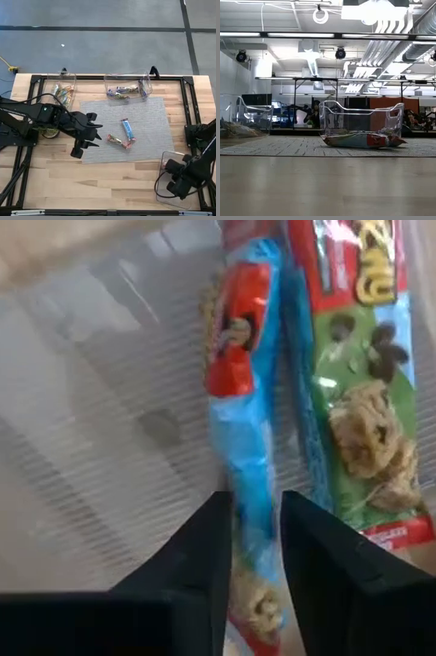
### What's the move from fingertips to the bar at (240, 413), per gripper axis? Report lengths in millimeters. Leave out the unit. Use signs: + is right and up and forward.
-5, 29, -7

